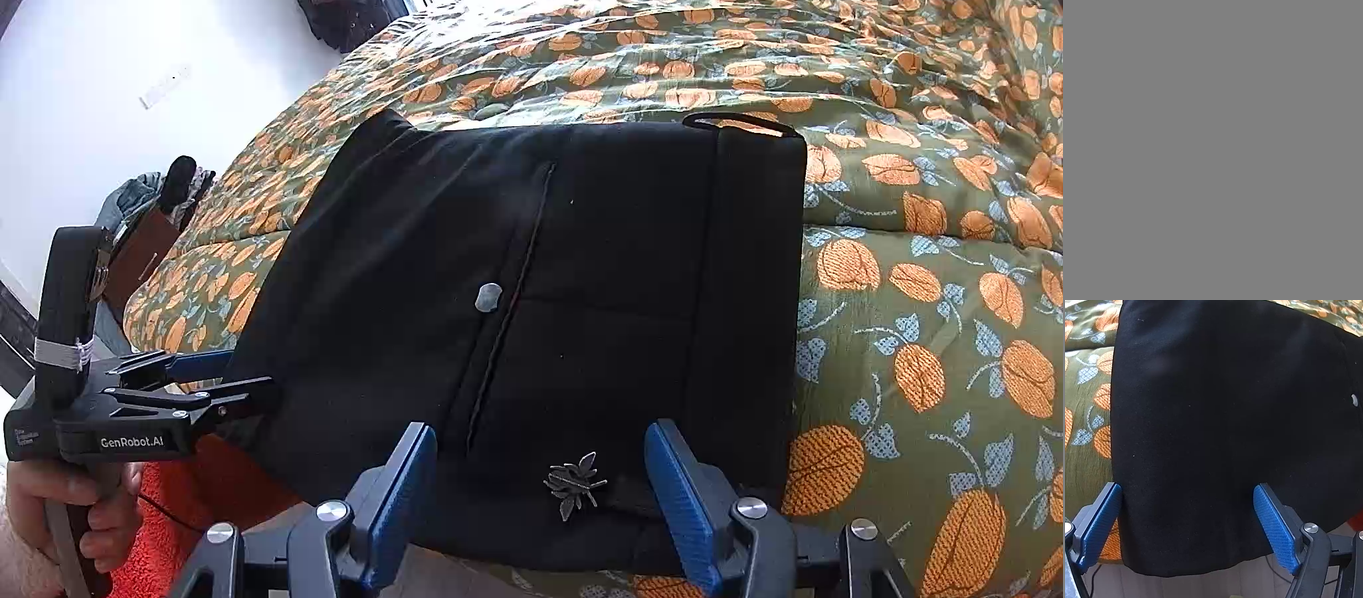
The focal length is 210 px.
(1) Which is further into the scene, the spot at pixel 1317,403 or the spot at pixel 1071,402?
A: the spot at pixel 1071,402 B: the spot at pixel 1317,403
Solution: B
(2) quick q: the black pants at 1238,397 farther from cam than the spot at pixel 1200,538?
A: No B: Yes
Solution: B
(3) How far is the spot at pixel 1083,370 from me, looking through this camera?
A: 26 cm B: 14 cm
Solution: B
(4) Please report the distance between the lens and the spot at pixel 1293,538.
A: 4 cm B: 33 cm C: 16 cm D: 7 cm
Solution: D
